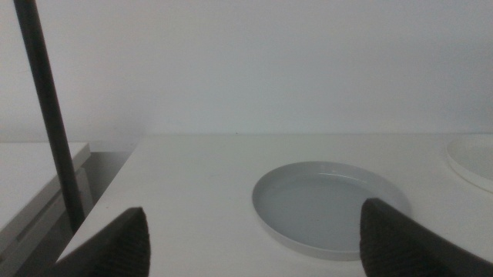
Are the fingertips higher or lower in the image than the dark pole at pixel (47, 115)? lower
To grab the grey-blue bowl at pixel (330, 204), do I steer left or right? right
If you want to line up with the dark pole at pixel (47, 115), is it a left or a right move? left
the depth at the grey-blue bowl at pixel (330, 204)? 43.0 centimeters
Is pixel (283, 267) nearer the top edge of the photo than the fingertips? no
